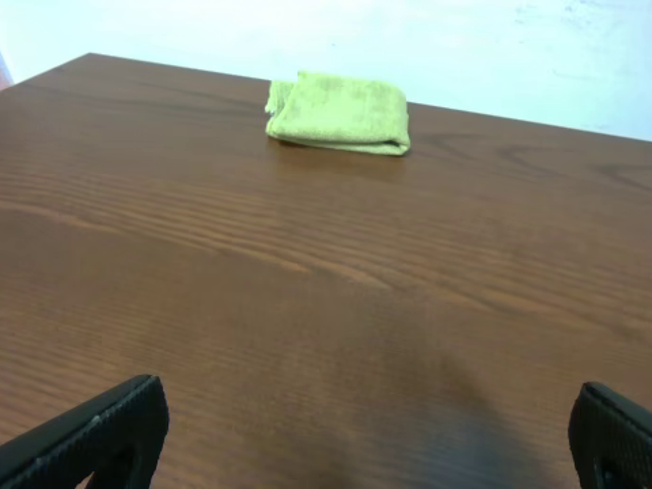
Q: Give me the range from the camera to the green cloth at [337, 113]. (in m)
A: 0.476 meters
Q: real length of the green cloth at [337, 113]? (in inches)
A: 6.0 inches
